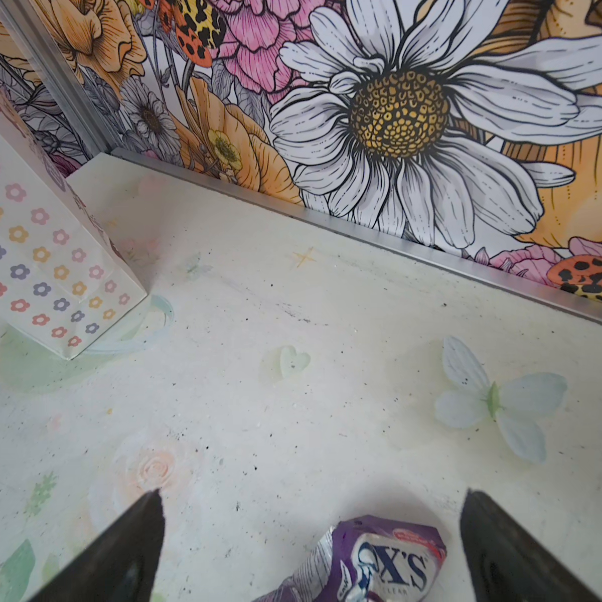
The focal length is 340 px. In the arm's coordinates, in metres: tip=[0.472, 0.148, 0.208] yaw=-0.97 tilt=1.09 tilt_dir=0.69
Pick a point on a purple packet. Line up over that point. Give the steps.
Purple packet: at (387, 566)
Spot straight below the gripper: (346, 547)
Gap right in the image ≈ 0.024 m
Gap up in the image ≈ -0.009 m
Image right, in the arm's axes = (cos(yaw), sin(yaw)) = (cos(-0.97), sin(-0.97)) = (0.565, -0.825)
Image up, in the arm's axes = (-sin(yaw), cos(yaw)) = (0.825, 0.565)
Move = gap right × image right + gap up × image up = 0.024 × (0.565, -0.825) + (-0.009) × (0.825, 0.565) = (0.006, -0.025) m
New position = tip + move = (0.472, 0.148) + (0.006, -0.025) = (0.478, 0.123) m
Distance to move = √(0.006² + (-0.025)²) = 0.026 m
Lined up before the move (within 0.02 m)? 0.026 ≥ 0.02, so no
